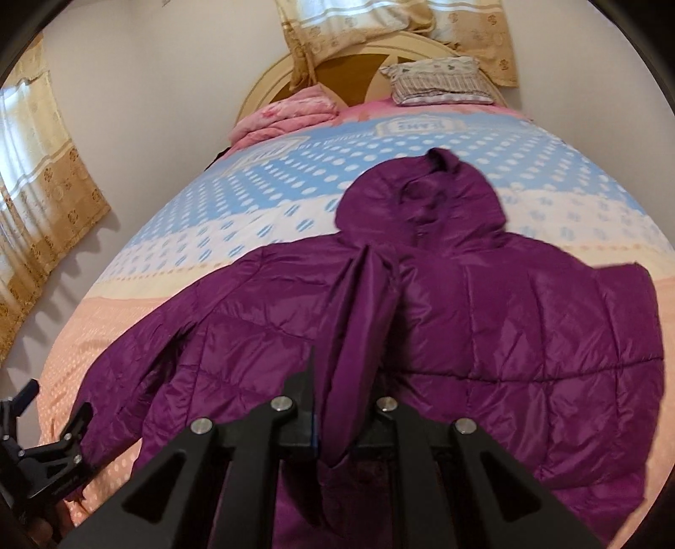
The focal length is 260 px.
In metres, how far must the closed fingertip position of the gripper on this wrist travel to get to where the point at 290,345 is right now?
0.085

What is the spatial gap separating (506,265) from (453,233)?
0.067m

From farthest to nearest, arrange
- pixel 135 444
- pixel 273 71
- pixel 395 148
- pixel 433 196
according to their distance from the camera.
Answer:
pixel 273 71, pixel 395 148, pixel 433 196, pixel 135 444

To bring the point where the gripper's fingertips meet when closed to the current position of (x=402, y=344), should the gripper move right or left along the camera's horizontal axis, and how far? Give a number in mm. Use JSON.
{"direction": "right", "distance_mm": 49}

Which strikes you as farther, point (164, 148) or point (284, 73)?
point (164, 148)

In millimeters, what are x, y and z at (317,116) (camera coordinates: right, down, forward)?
(-56, -840, 1066)

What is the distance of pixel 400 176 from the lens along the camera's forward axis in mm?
355

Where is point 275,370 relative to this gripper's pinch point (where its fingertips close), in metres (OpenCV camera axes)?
(-0.043, 0.028, 0.063)

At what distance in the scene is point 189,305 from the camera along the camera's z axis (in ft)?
0.888

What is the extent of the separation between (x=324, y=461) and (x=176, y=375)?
18.5 cm

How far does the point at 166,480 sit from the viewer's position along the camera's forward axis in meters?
0.043

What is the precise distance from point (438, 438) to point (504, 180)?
466 mm

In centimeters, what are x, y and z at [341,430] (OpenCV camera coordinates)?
(0.4, 4.1, 6.7)

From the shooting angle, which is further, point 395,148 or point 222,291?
point 395,148

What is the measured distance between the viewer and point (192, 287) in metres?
0.312

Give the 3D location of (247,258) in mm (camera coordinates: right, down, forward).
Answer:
(-100, -36, 305)

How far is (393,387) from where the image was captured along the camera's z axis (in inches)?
6.16

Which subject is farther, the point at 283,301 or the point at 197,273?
the point at 197,273

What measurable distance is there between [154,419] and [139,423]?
60 mm

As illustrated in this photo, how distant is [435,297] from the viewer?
0.188 m

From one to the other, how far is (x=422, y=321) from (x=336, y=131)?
90.4 centimetres

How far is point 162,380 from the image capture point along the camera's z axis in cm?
21.1

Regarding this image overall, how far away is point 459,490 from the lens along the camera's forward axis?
45mm

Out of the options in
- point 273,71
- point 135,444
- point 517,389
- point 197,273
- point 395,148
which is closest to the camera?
point 517,389

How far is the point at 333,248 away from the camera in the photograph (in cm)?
28.8

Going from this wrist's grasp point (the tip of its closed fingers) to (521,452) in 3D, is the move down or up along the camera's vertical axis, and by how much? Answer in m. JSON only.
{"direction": "down", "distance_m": 0.062}

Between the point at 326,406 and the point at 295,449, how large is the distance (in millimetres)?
16
